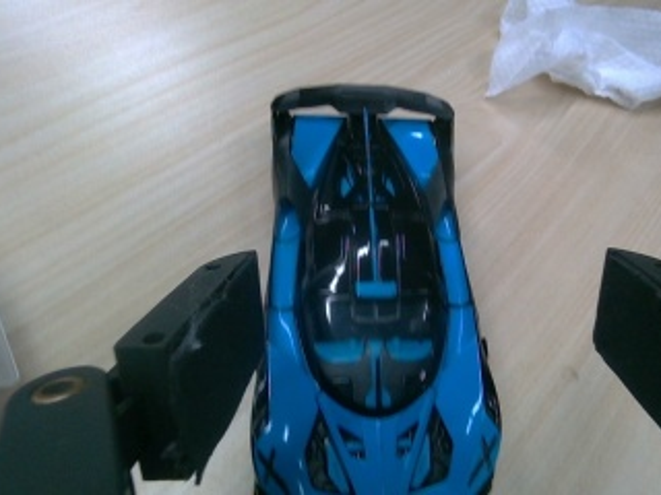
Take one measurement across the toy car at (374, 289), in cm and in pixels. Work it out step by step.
True size ≈ 6.1 cm
Endpoints: (270, 291), (470, 289)
Size in the image = √((470 − 270)² + (291 − 289)²) = 200 px
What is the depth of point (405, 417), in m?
0.12
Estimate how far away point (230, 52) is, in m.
0.23
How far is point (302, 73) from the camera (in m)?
0.22
